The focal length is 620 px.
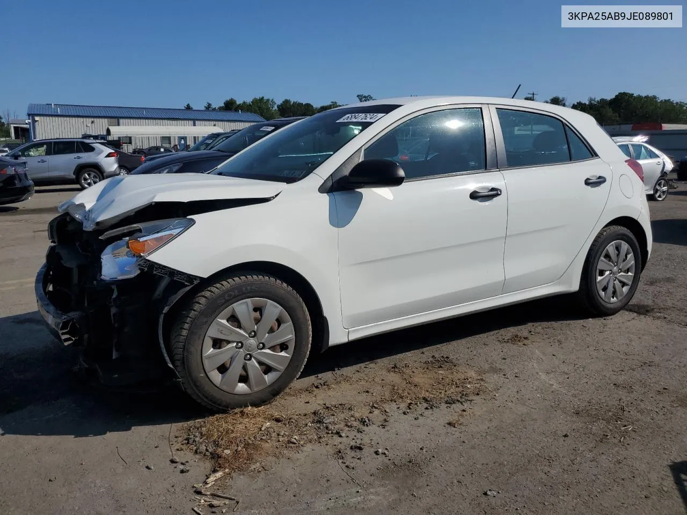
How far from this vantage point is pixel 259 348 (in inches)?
136

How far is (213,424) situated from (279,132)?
2.46 metres

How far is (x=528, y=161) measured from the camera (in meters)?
4.64

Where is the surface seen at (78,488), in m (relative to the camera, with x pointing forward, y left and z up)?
(2.83, 1.21, -1.06)

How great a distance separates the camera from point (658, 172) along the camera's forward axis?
1517 centimetres

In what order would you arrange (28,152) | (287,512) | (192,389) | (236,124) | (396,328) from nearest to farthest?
(287,512), (192,389), (396,328), (28,152), (236,124)

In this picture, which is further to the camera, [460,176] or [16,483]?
[460,176]

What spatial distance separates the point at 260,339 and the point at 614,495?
1.91 m

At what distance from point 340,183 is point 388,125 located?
59 centimetres

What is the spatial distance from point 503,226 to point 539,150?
2.59ft

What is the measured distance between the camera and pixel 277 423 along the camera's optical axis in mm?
3418

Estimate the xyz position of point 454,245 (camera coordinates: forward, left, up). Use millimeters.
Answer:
(4164, -744, 81)

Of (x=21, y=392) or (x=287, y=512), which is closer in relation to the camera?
(x=287, y=512)

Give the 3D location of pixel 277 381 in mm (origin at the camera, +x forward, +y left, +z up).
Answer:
(3580, 383, -714)

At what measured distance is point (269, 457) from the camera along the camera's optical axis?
3.07m

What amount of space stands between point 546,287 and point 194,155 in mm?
6614

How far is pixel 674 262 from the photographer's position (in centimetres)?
767

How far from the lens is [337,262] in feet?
12.2

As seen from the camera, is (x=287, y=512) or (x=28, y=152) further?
(x=28, y=152)

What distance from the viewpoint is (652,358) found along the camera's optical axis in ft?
14.4

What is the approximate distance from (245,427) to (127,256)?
3.64 ft

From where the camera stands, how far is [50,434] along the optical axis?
132 inches

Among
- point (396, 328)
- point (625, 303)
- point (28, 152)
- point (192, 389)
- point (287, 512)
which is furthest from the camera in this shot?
point (28, 152)
